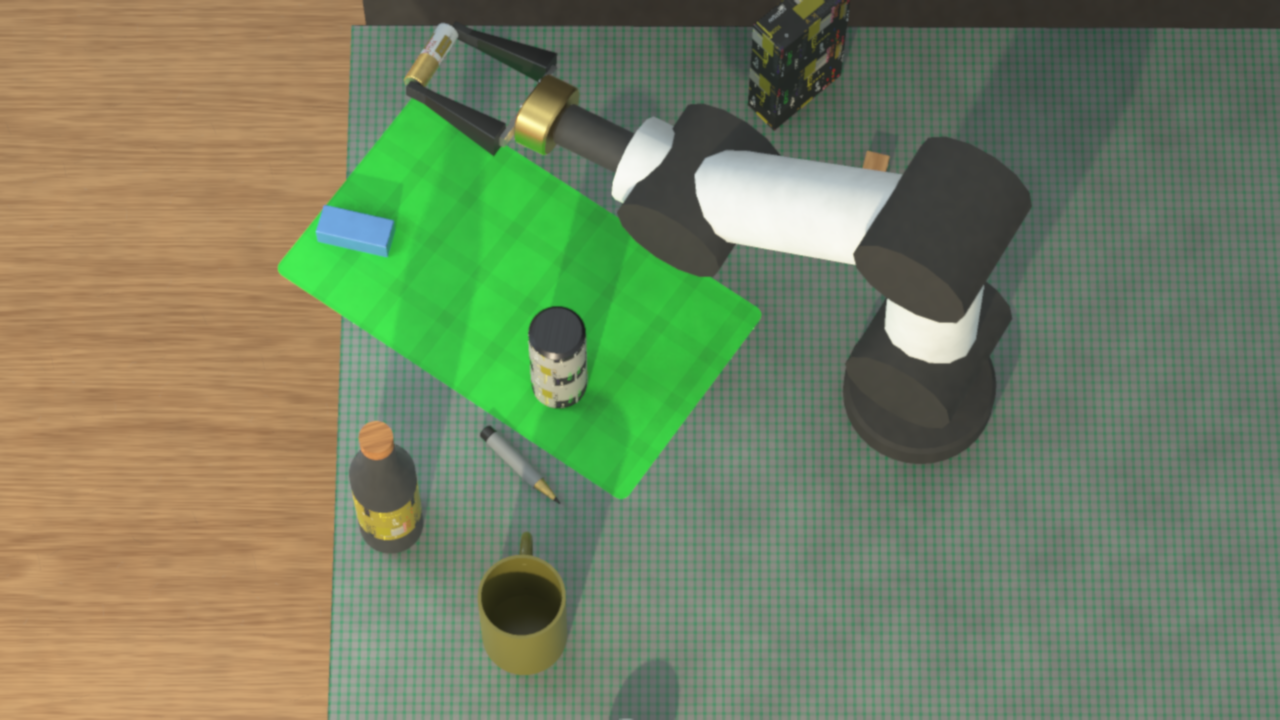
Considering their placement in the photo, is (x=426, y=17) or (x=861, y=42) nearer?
(x=861, y=42)

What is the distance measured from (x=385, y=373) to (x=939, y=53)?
63.3 centimetres

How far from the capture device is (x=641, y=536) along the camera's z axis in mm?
3444

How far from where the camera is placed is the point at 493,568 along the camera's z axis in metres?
3.314

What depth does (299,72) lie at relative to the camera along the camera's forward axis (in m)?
4.349

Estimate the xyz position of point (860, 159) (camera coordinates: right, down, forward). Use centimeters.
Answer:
(21.4, -19.4, 358.7)

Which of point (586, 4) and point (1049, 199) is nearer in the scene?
point (1049, 199)

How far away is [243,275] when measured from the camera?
13.957 ft

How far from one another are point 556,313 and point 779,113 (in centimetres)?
34.3

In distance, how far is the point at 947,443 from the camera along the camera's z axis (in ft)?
11.292

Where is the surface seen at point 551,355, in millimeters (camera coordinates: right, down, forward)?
(-81, -4, 3368)

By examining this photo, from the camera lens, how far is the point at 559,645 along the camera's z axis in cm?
336.8

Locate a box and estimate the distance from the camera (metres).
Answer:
(355, 231), 3.529 metres

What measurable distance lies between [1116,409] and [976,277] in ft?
1.439

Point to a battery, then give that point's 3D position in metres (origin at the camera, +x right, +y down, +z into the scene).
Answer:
(432,55), at (-0.193, -0.283, 3.440)

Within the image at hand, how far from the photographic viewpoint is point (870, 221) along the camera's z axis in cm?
315.4

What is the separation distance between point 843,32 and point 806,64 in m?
0.048

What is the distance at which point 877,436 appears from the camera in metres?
3.446

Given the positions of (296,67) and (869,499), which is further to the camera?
(296,67)
